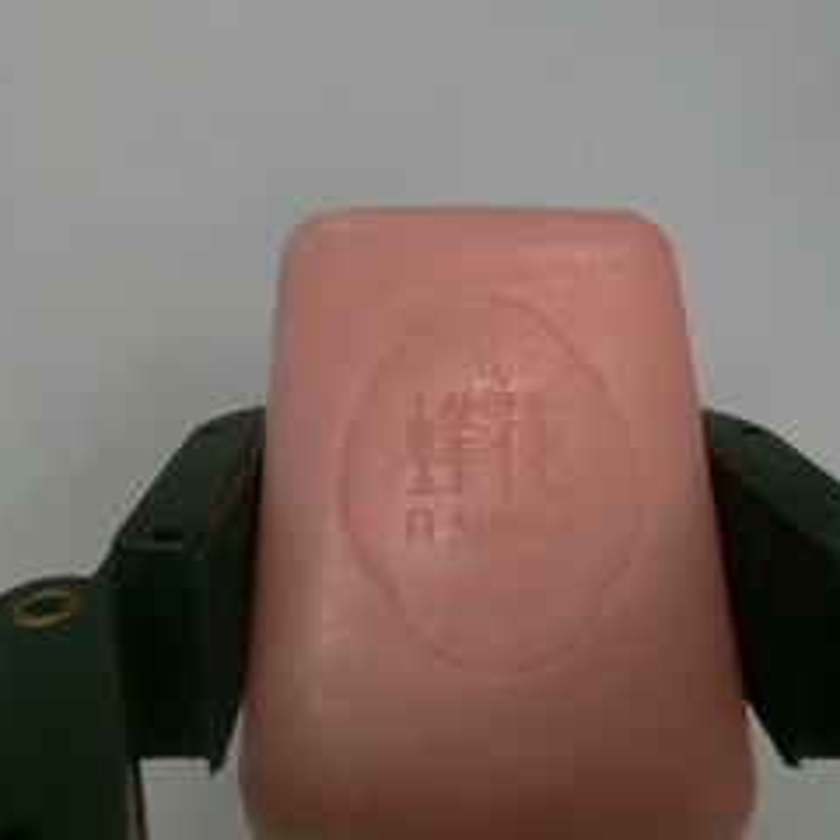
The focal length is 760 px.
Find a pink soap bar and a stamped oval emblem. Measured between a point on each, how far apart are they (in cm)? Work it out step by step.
Pink soap bar: at (498, 687), depth ≈ 7.2 cm
Stamped oval emblem: at (491, 488), depth ≈ 7.8 cm
Offset in the image plane ≈ 1.8 cm
Depth offset = 7.8 - 7.2 = 0.6 cm
Straight-line distance = √(offset in the image plane² + depth offset²) = √(1.8² + 0.6²) = 1.9 cm
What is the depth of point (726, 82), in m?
0.232
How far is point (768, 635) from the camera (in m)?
0.076
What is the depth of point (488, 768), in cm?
7.0
